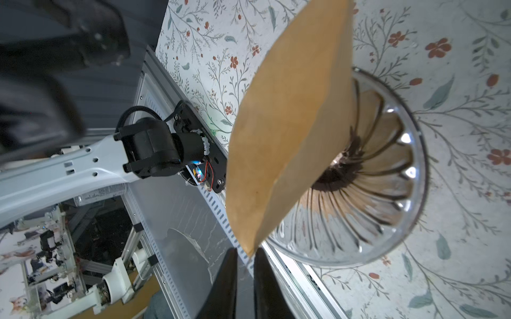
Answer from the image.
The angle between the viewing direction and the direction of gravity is 35 degrees.
